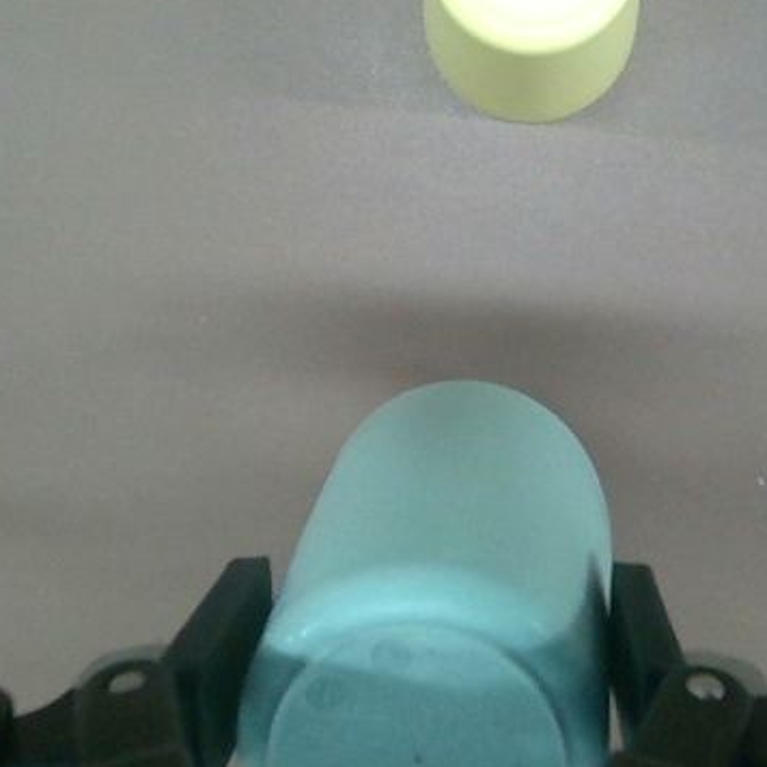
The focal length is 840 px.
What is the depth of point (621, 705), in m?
0.131
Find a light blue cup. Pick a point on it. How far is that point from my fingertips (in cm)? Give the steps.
Where the fingertips would meet: pixel (446, 602), depth ≈ 16.4 cm
Light blue cup: pixel (425, 677), depth ≈ 11.8 cm
Ahead = object depth - fingertip depth = 11.8 - 16.4 = -4.6 cm
Right of the fingertips ≈ 0.0 cm
Down from the fingertips ≈ -0.6 cm
Total distance = sqrt(ahead^2 + right^2 + down^2) = sqrt((-4.6)^2 + 0.0^2 + (-0.6)^2) = 4.6 cm
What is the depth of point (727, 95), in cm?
29.8
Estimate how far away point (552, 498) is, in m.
0.157
